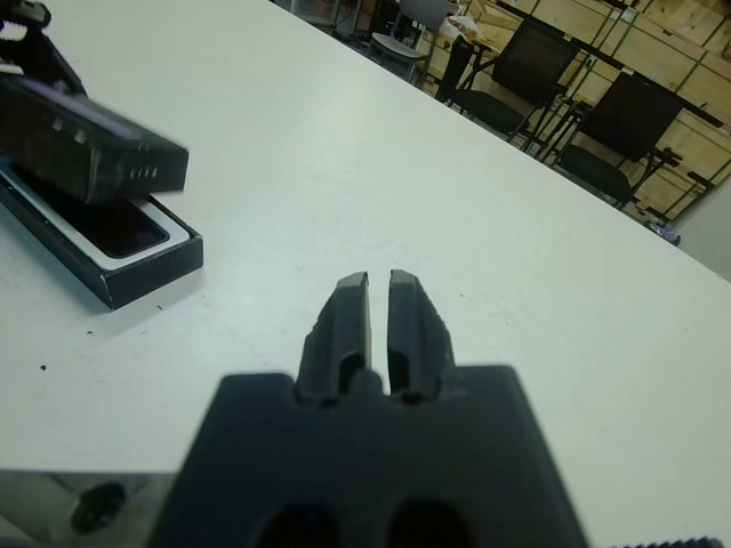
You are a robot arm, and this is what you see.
I want to know how far the spot at 651,172 is from the camera. Use cm.
Answer:
192
If I'm looking through this camera, how far away is the spot at 714,35 (cm)?
Answer:
164
Order the spot at 219,254 and the spot at 233,359 by distance to the camera: which is closest?
Answer:
spot at 233,359
Estimate the distance between the camera and the spot at 482,29. Use cm.
Answer:
235
What distance is the spot at 673,177 from the camera at (cm)?
Answer:
196
Report the depth value at the spot at 135,48. Use cm.
Answer:
34
